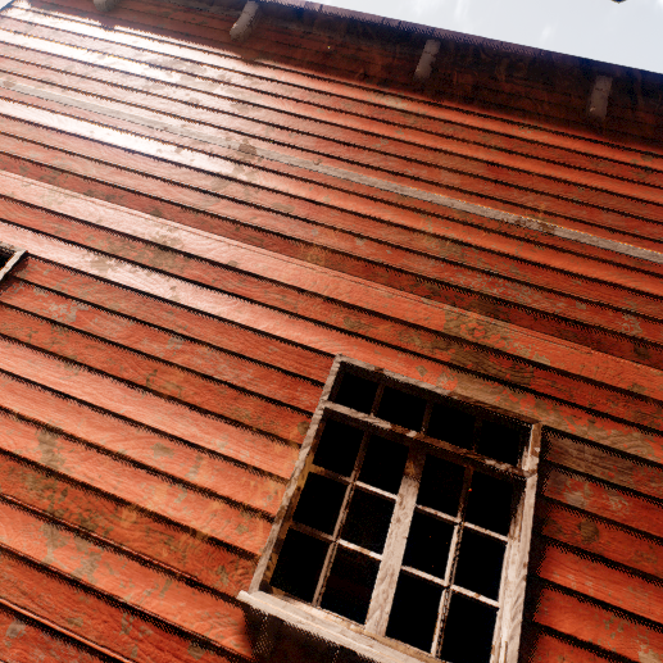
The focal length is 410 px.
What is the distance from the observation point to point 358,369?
2.87m

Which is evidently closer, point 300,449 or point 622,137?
point 300,449

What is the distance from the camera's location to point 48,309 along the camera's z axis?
304 centimetres

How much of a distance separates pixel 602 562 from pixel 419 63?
4547 millimetres

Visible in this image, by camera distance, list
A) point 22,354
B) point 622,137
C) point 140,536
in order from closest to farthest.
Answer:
point 140,536, point 22,354, point 622,137

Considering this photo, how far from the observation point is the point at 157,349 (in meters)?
2.91

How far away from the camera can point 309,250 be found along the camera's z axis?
329cm

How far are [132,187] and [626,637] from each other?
15.0 feet

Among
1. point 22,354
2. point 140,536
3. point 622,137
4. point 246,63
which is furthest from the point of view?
point 246,63

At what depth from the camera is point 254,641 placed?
2.25 m

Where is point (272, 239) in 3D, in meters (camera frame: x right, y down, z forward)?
(-0.48, -0.77, 3.34)

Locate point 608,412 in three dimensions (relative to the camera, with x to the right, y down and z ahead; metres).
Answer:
(1.84, 0.53, 2.75)

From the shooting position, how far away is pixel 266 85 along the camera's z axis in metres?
4.15

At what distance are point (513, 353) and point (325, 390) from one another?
136 cm

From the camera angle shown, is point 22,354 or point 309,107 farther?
point 309,107

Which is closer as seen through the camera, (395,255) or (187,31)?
(395,255)

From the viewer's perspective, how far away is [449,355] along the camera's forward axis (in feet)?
9.55

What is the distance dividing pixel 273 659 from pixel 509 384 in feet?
6.90

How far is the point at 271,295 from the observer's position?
3.10 meters

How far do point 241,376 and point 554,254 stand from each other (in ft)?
8.66

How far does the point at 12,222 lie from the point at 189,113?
73.1 inches

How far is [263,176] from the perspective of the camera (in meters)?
3.62

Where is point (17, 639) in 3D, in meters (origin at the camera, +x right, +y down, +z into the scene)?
(-1.63, 1.59, 2.25)
